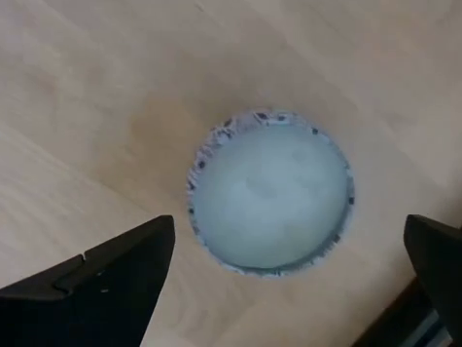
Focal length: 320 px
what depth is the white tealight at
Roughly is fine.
approx. 11 cm
